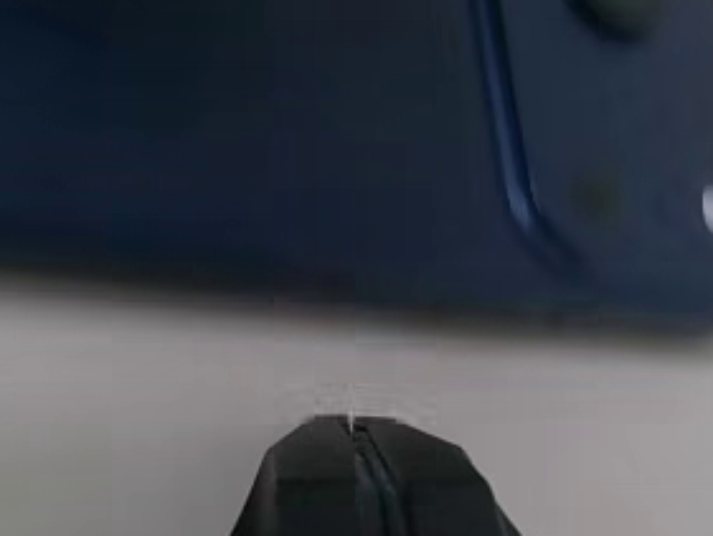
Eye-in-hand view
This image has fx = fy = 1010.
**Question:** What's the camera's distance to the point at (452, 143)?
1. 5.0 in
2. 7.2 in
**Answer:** 1. 5.0 in

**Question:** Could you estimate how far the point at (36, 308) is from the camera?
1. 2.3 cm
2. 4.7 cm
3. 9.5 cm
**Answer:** 3. 9.5 cm

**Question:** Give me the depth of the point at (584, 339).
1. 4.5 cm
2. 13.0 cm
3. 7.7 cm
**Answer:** 2. 13.0 cm

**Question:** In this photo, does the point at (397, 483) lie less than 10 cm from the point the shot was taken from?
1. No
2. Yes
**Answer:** 2. Yes

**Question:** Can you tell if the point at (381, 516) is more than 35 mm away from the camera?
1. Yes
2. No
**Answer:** 1. Yes

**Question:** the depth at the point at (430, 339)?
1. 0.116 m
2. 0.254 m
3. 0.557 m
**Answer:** 1. 0.116 m

